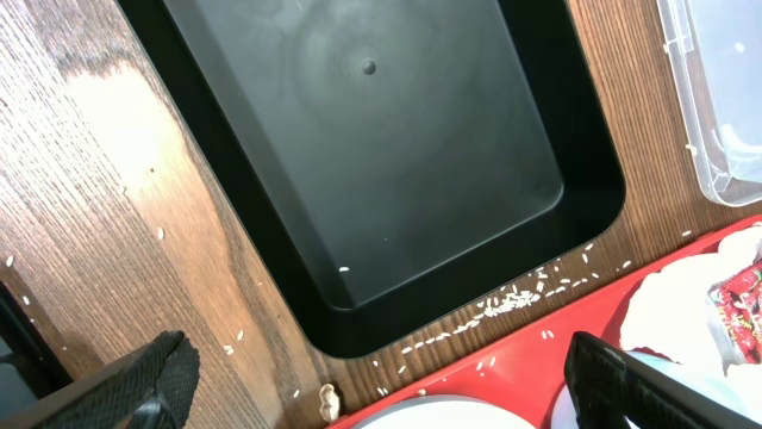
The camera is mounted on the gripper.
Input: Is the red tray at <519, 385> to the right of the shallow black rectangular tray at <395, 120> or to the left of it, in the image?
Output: right
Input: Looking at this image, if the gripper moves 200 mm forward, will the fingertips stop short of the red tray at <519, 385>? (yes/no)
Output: no
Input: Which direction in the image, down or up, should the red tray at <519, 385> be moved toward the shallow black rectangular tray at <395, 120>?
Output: up
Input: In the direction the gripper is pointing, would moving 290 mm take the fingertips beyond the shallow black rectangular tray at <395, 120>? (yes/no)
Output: yes
